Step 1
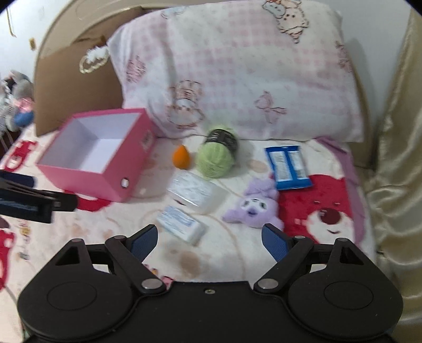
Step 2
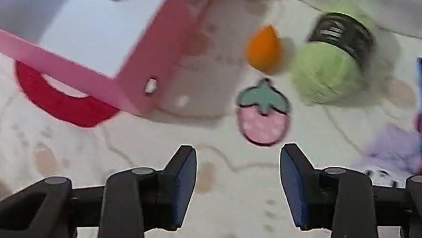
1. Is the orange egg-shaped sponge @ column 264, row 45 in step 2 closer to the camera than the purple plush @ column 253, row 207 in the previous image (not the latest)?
no
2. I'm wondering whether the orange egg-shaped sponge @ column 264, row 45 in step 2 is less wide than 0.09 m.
yes
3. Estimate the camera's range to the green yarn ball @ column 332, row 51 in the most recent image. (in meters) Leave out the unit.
0.361
